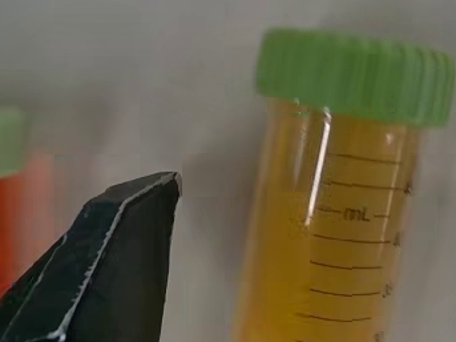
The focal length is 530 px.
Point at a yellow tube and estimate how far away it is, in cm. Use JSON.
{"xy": [334, 186], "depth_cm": 9.1}
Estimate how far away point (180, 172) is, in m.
0.11
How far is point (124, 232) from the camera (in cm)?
7.1
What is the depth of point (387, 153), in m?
0.09
